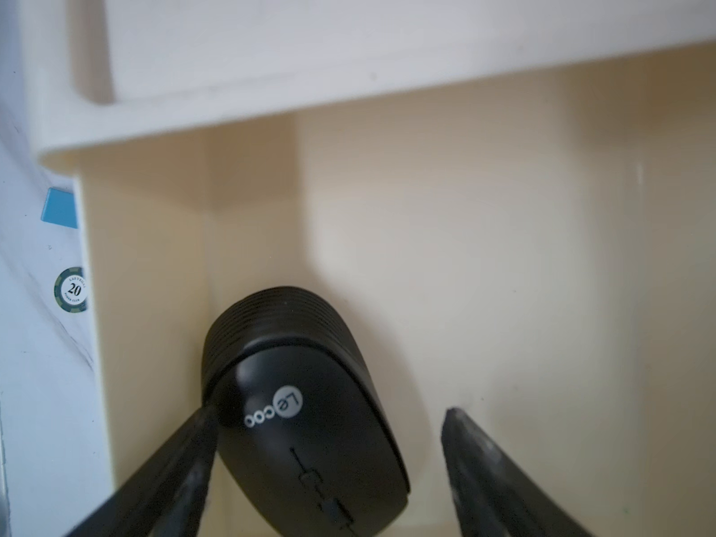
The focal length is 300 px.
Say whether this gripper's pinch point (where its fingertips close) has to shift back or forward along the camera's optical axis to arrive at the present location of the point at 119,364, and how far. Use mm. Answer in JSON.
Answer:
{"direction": "back", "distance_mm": 21}

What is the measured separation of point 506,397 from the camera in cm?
13.5

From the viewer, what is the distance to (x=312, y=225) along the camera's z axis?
0.123 meters

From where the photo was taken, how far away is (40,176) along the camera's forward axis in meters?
0.252

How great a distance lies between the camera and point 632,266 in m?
0.130

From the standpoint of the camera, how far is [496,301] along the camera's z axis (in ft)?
0.424

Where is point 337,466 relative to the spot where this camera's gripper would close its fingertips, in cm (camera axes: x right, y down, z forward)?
(0.2, 1.6, 0.8)

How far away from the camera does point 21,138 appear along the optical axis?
251mm

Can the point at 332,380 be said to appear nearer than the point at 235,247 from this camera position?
Yes

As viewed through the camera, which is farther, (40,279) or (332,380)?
(40,279)

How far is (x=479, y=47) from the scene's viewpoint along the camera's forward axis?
0.055 metres

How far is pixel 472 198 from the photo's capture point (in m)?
0.124

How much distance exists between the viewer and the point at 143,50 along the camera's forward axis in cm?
5.6

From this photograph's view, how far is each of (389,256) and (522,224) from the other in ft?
0.175

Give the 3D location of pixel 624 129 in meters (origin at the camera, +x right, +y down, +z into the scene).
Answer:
(0.101, -0.050, 0.125)

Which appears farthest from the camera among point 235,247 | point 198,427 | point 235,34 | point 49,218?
point 49,218

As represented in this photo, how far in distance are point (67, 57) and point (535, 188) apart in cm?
14.7

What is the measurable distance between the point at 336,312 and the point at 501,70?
92 mm

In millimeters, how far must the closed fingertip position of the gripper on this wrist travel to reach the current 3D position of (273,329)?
34

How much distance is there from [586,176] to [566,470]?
0.113m

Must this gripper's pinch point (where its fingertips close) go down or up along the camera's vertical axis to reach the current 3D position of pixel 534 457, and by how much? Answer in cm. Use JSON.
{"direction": "down", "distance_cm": 2.7}

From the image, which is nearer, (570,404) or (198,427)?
(198,427)

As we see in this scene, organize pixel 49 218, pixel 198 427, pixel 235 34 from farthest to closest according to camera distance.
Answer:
pixel 49 218, pixel 198 427, pixel 235 34

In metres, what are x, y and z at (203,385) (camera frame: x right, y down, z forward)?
(-0.053, 0.037, 0.098)

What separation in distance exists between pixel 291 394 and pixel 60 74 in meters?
0.095

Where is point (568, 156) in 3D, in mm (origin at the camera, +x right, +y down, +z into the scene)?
(81, -41, 124)

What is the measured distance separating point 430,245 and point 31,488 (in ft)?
1.331
